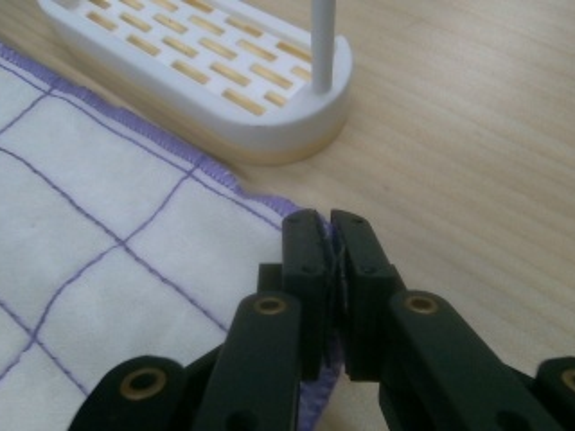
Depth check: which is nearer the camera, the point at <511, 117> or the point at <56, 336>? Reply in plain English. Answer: The point at <56, 336>, it seems.
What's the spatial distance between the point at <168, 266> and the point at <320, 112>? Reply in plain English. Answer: Around 3.1 in, point to point.
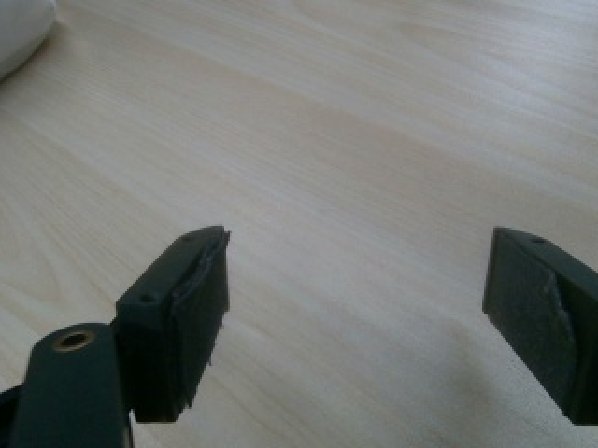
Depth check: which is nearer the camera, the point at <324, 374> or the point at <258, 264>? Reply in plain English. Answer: The point at <324, 374>, it seems.
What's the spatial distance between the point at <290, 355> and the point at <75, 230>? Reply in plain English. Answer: Around 4.1 in, point to point.
